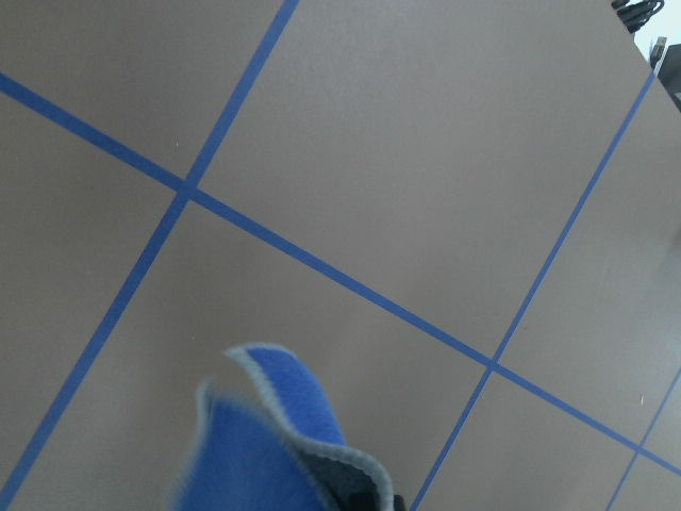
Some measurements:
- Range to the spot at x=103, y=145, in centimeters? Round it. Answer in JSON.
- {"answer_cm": 34}
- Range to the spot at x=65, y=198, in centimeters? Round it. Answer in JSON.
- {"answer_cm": 33}
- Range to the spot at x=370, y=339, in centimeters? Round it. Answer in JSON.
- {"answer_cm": 48}
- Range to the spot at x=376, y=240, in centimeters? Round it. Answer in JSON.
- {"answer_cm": 46}
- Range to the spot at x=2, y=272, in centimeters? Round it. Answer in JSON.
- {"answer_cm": 33}
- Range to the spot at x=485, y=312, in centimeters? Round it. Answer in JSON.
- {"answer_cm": 55}
